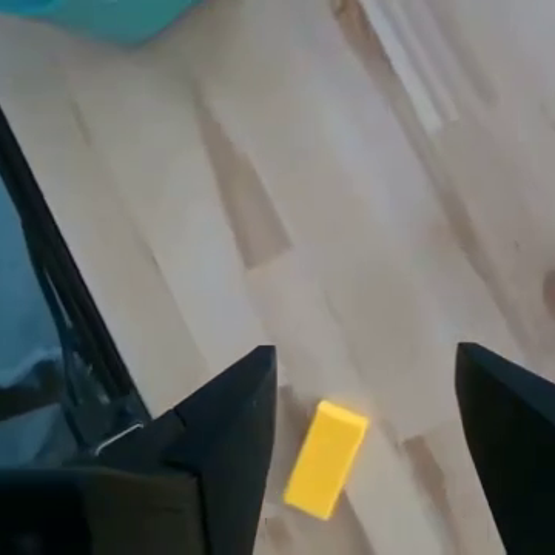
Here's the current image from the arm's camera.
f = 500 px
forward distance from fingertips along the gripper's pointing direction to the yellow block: 5.3in.
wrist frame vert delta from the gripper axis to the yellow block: Down by 4.7in.
